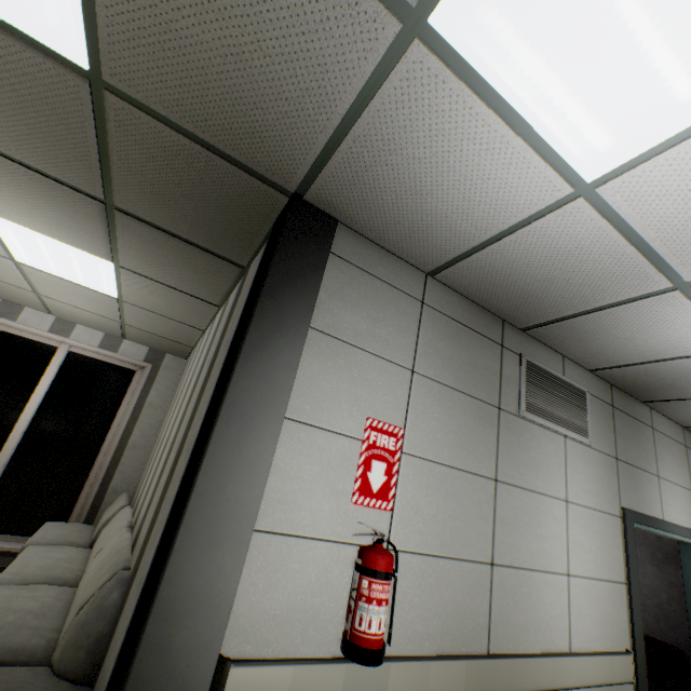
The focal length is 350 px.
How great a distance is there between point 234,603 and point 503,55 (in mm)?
2232

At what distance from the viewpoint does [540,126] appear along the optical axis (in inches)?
52.6

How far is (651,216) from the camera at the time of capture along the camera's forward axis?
1.59m

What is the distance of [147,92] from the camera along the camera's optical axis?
5.08 feet

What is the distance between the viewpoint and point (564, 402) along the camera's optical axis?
113 inches

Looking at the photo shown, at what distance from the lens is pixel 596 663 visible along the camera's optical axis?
2.32m

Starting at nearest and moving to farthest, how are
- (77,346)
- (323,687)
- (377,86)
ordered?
(377,86) → (323,687) → (77,346)

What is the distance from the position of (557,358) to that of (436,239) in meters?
1.79

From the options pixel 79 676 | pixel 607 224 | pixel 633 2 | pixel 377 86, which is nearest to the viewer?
pixel 633 2

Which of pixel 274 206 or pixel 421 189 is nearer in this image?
pixel 421 189

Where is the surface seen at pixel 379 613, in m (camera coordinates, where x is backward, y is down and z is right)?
(-1.47, 1.14, 0.14)

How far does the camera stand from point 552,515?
98.4 inches

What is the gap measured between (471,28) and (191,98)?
1.17 meters

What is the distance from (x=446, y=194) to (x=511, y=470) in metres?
1.85

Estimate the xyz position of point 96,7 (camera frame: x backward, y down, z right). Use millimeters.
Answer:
(-1275, -1249, -919)

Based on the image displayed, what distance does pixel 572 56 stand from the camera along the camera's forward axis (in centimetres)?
112

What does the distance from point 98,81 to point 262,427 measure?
173 centimetres

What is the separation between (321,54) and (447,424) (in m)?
1.95

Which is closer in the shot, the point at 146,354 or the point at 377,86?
the point at 377,86

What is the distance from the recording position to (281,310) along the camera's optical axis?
1729 mm

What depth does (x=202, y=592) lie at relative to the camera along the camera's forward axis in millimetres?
1307

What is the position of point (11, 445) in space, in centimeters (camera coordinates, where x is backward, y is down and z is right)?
(-484, 140, -468)

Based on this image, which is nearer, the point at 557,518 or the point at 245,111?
the point at 245,111
